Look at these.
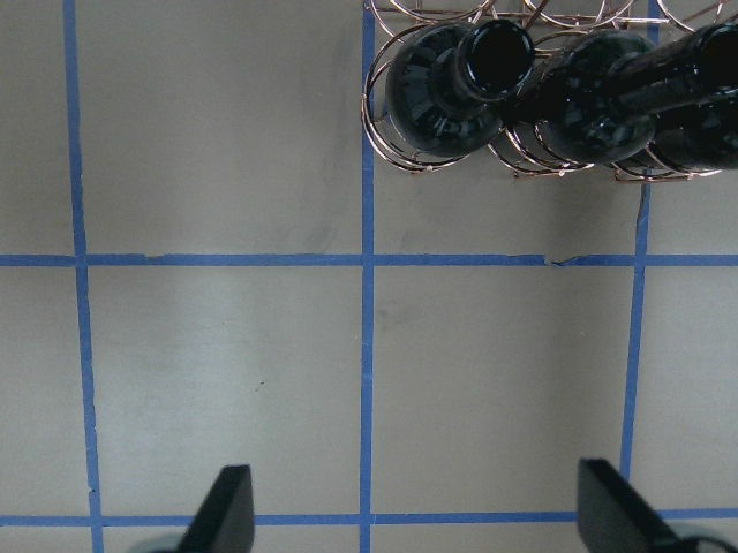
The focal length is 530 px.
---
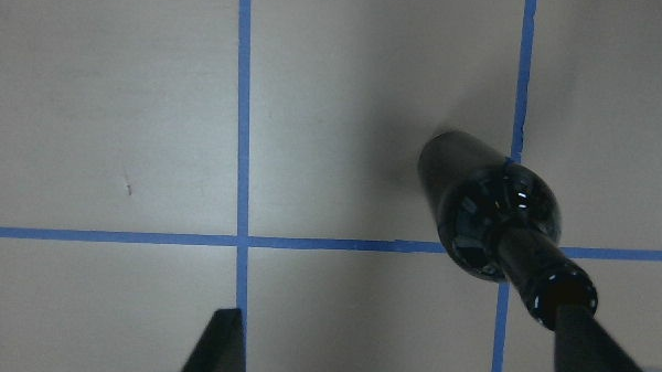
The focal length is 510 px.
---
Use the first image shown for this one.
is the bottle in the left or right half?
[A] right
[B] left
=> [A] right
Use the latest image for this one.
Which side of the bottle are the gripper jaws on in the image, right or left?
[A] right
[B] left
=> [B] left
